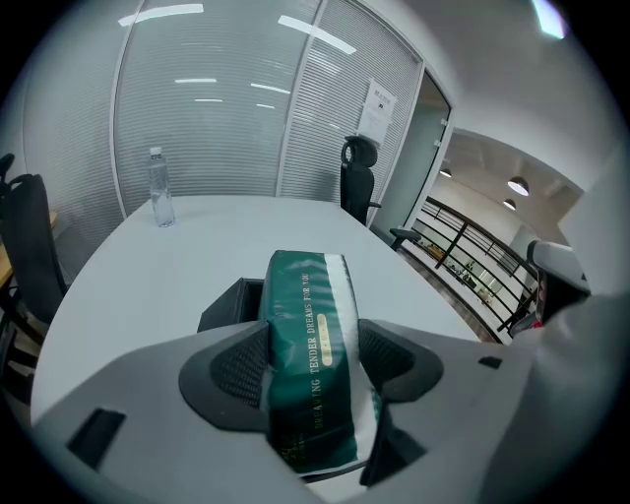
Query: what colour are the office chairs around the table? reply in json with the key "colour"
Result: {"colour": "black"}
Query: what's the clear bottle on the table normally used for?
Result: it's normally used for holding water or another drink.
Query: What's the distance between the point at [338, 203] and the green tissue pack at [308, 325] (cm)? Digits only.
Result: 131.5
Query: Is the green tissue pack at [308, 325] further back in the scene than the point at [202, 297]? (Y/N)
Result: N.
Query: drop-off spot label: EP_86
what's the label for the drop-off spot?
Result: the drop-off spot is labelled EP_86.
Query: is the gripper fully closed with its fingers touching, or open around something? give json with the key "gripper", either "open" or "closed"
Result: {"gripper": "open"}
